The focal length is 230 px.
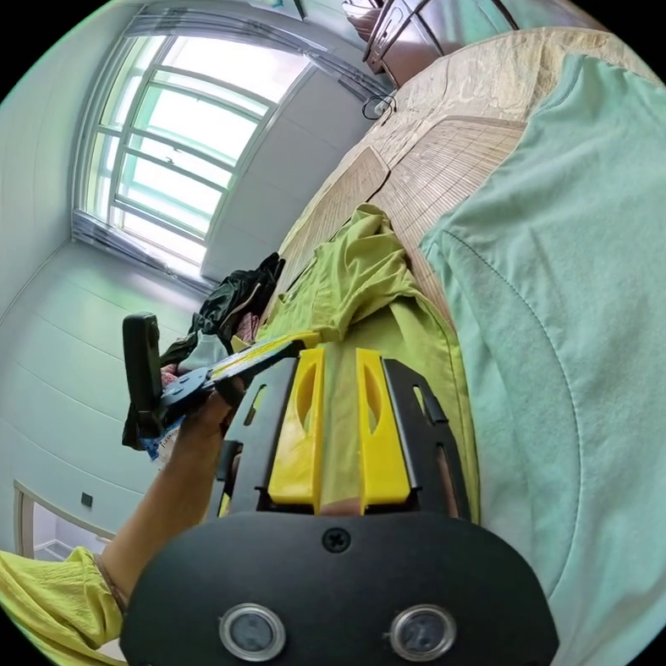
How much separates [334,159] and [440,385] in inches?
87.81

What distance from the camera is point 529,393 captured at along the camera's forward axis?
0.272 ft

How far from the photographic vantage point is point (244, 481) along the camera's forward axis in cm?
5.8

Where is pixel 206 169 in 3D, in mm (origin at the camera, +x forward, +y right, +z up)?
(1848, -1229, 1636)

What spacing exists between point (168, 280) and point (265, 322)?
2.73 metres

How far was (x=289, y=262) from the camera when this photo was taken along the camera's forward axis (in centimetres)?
98.6

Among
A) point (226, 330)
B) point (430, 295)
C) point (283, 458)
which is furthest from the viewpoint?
point (226, 330)

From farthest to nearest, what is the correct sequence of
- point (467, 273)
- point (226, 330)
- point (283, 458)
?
point (226, 330), point (467, 273), point (283, 458)

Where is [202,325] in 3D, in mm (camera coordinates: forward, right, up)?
(986, -592, 47)

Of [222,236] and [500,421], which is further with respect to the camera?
[222,236]

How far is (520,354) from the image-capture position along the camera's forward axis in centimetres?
9.5

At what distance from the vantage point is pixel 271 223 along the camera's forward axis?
7.314ft

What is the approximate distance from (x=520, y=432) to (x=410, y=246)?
25.2 cm

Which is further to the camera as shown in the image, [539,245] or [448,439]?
[539,245]

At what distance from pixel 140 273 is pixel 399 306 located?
137.30 inches

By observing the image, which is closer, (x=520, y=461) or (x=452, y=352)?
(x=520, y=461)

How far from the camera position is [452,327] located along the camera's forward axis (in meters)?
0.17

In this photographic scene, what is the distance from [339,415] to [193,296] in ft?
10.58

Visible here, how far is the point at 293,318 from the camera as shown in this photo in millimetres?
548

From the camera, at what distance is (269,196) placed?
2026 mm

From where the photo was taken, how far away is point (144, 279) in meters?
2.45

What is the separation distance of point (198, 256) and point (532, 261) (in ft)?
10.66

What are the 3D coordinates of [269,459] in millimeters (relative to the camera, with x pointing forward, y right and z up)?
(65, -20, -39)
